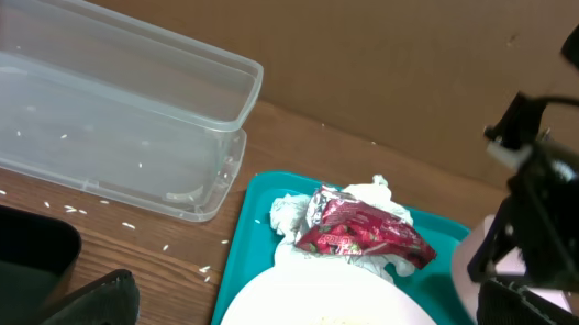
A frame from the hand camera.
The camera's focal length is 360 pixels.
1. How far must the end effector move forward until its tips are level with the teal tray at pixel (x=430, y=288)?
19.5 centimetres or so.
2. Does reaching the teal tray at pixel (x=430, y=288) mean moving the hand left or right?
Right, that's it.
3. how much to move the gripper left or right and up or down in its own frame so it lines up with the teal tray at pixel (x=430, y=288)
Shift 12.0 centimetres right and 19.7 centimetres down.
